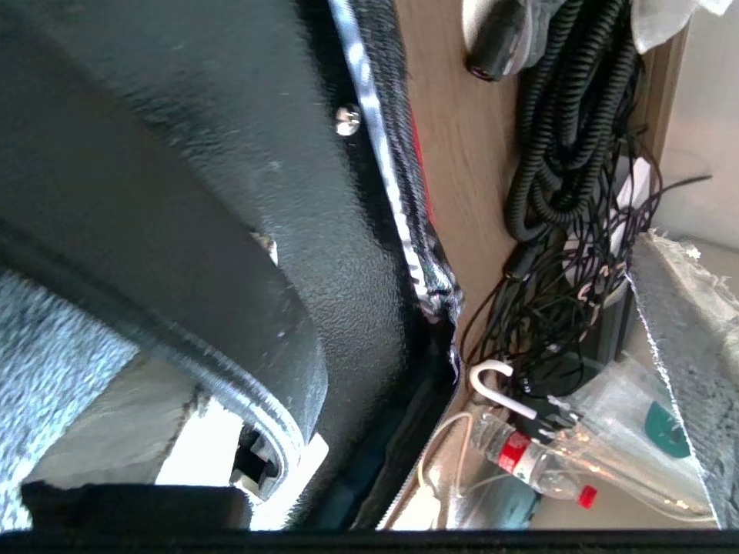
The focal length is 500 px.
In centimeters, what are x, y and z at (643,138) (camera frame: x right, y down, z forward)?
(44.6, -22.6, 76.6)

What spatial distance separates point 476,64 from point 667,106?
53.0 cm

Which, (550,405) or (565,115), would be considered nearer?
(565,115)

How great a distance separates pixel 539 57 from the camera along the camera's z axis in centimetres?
42.0

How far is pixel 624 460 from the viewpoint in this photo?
633 mm

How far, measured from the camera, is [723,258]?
3.065ft

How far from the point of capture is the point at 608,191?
678mm

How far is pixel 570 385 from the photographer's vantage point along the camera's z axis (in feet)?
2.536

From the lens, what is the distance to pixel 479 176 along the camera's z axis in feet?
1.579

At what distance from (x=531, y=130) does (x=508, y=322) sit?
1.062 ft

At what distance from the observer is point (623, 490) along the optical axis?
2.260 feet

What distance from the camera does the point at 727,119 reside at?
0.745 m

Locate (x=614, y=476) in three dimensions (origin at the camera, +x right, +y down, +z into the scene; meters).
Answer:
(0.339, 0.277, 0.652)

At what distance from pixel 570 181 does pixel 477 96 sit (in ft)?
0.779

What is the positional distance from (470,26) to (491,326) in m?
0.422

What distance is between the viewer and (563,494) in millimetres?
715

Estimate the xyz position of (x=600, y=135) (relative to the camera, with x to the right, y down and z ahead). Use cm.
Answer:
(24.7, -15.1, 51.0)

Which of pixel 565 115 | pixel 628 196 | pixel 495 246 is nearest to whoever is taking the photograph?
pixel 565 115

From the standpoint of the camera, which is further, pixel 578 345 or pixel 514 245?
pixel 578 345

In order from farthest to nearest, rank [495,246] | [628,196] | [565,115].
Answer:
[628,196]
[495,246]
[565,115]

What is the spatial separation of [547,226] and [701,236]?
1.780 ft

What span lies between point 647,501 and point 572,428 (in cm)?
13.6

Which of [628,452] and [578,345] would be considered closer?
[628,452]
